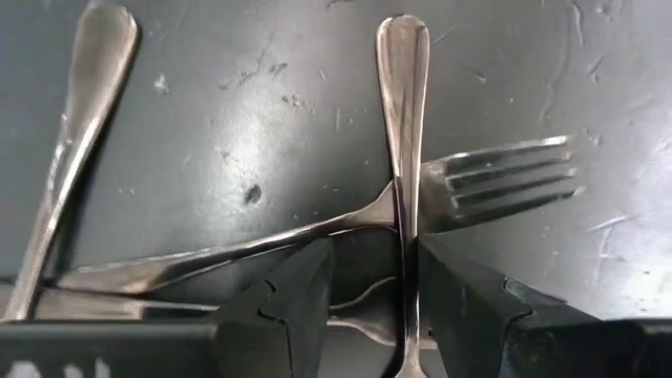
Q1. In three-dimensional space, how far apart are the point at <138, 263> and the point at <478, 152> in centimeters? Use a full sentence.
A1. The vector from the point at <138, 263> to the point at <478, 152> has a length of 10.1cm.

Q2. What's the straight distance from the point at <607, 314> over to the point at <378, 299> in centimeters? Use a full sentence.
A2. In the real scene, the point at <607, 314> and the point at <378, 299> are separated by 7.0cm, point to point.

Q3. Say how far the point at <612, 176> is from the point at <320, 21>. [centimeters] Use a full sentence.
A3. Going straight from the point at <612, 176> to the point at <320, 21> covers 9.7cm.

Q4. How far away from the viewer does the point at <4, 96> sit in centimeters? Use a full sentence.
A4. Along the camera's viewing axis, the point at <4, 96> is 8.9cm out.

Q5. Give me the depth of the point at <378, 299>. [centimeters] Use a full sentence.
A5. In this image, the depth of the point at <378, 299> is roughly 9.8cm.

